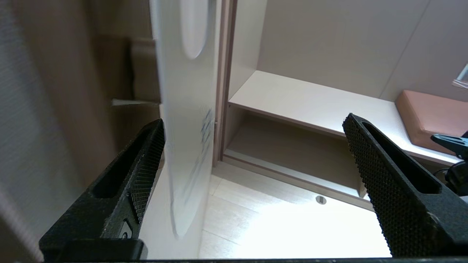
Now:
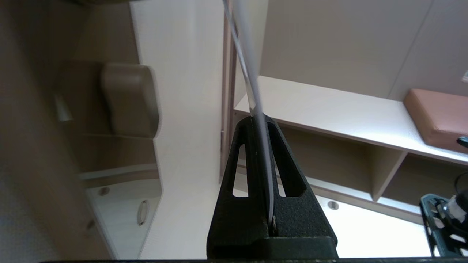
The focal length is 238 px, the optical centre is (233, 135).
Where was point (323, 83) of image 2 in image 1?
[318, 81]
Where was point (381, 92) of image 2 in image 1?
[374, 92]
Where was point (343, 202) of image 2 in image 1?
[331, 197]
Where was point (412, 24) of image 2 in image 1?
[406, 26]
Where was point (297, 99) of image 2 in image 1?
[291, 95]
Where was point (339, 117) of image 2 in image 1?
[331, 114]
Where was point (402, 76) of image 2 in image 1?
[395, 77]
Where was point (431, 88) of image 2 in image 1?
[422, 90]
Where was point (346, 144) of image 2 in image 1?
[337, 142]
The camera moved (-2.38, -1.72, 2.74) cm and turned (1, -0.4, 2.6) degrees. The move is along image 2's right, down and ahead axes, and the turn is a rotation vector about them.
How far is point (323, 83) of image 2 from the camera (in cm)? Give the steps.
In image 1: (318, 81)
Lens distortion: small
Without the rotation = (318, 81) rotated by (-1, 0.4, -2.6) degrees = (317, 81)
Disparity in x = 317 - 323 = -6 px, too small to triangulate
Estimated depth ≈ 132.3 cm
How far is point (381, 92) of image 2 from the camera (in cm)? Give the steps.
In image 1: (374, 92)
Lens distortion: small
Without the rotation = (374, 92) rotated by (-1, 0.4, -2.6) degrees = (374, 90)
Disparity in x = 374 - 381 = -7 px, too small to triangulate
Estimated depth ≈ 124.6 cm
